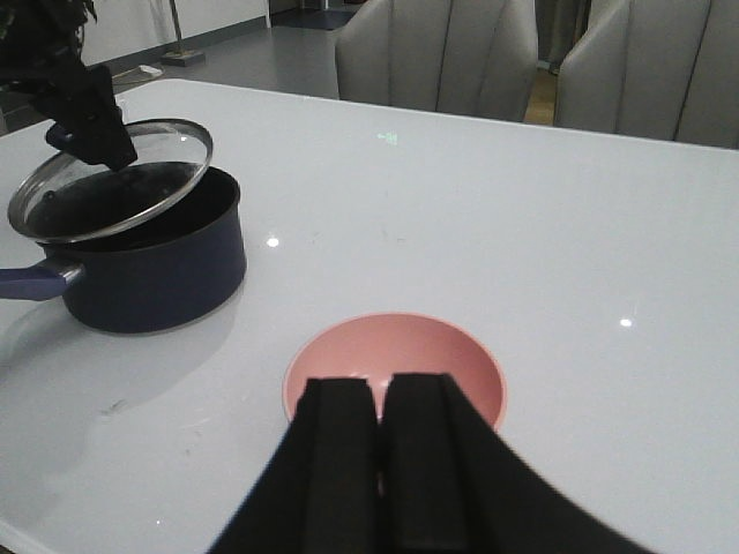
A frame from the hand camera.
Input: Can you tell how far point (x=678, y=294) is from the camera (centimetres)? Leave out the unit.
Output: 50.9
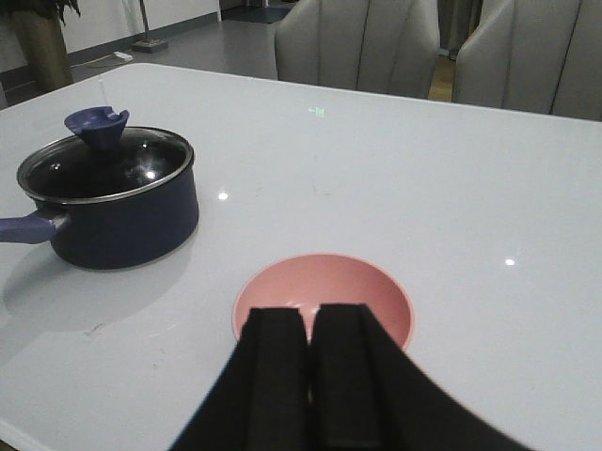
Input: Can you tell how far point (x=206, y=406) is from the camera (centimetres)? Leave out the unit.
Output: 7.8
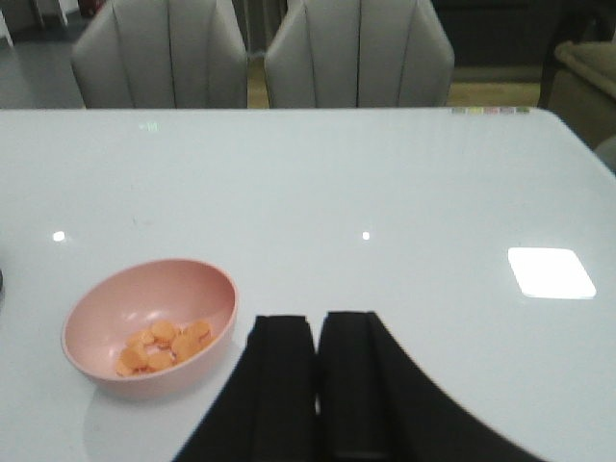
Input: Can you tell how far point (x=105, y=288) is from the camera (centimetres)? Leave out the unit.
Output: 40.6
